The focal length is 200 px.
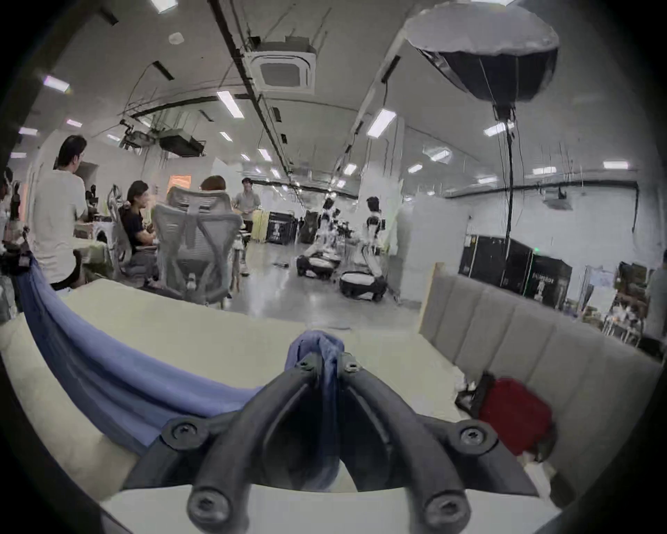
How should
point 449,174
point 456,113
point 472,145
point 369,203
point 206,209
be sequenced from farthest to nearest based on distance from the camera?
point 449,174, point 472,145, point 456,113, point 369,203, point 206,209

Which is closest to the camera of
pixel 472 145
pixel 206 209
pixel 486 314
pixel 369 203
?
pixel 486 314

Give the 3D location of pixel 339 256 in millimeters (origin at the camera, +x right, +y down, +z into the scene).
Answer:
(131, -216, 3997)

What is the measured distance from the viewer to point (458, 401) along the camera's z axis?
1.376 ft

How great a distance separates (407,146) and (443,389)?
23.772 ft

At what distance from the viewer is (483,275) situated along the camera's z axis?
3.22 metres

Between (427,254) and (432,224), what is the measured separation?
1.520 ft

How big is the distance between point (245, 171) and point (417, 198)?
6.83 metres

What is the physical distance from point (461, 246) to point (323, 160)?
21.594ft

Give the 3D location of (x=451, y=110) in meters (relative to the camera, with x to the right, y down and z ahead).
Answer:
(3.181, -4.227, 3.558)

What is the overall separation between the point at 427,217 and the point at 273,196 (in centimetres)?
597.7

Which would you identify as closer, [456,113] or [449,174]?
[456,113]

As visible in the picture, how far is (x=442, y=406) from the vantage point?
422 millimetres

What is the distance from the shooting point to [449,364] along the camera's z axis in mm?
640

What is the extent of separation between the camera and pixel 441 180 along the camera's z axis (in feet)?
21.34

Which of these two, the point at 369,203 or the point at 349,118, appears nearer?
the point at 369,203

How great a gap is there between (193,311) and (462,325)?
113.0 cm

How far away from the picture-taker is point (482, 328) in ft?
1.76

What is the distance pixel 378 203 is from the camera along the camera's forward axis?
110.41 inches

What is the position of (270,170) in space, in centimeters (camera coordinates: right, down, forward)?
(-251.3, -389.8, 708.4)

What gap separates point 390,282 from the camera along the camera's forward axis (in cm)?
336.2

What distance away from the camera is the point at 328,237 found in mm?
3652

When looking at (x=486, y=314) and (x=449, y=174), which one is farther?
(x=449, y=174)
